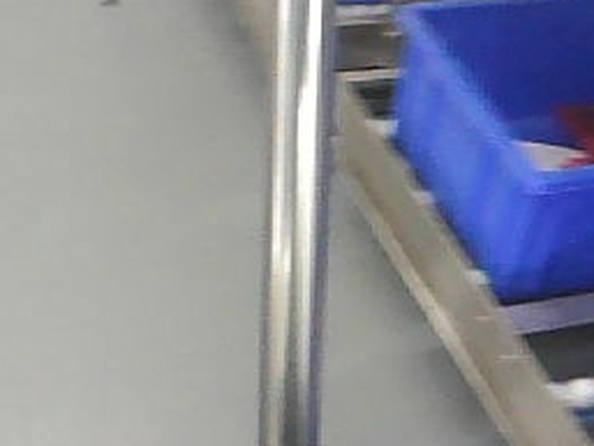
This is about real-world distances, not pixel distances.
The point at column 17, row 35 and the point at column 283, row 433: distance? Close to 222 cm.
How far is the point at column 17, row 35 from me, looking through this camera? Roughly 223 cm.
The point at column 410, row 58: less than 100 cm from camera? No.
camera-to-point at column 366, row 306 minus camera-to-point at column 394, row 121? 30 cm behind.
